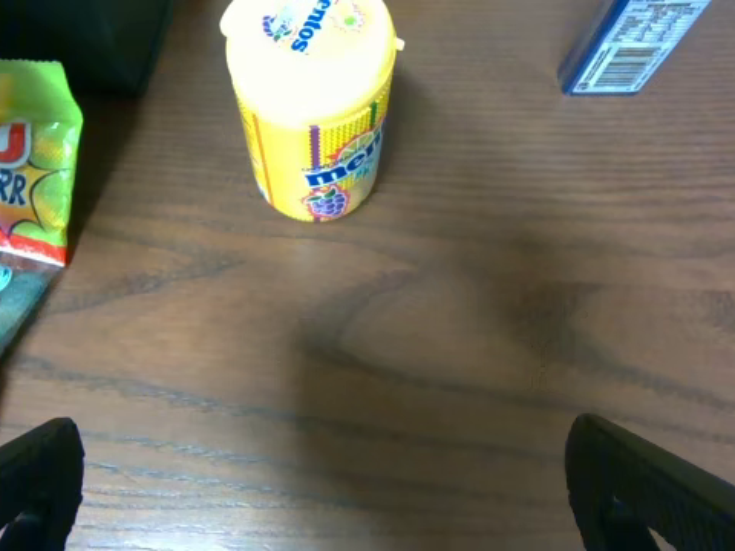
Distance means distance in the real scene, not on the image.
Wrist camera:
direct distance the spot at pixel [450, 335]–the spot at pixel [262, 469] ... 9.3cm
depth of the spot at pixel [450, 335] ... 21.4cm
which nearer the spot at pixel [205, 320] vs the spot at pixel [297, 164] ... the spot at pixel [297, 164]
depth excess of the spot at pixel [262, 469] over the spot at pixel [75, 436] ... 9.8cm
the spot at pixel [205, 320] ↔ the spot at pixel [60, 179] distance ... 8.5cm
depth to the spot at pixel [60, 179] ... 19.6cm
